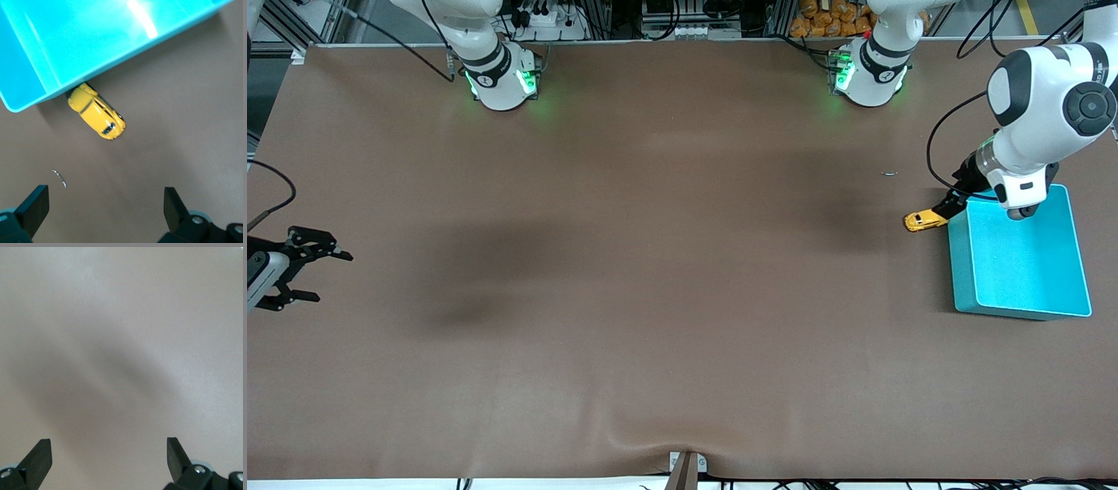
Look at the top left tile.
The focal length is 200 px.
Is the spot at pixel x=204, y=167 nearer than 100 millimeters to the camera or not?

No.

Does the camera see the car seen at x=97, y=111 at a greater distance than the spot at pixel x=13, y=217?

Yes.

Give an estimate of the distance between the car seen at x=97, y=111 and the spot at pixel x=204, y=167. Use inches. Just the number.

8.2

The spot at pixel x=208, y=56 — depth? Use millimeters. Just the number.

306

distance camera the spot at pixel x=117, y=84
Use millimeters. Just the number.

332

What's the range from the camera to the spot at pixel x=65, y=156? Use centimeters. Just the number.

36.9

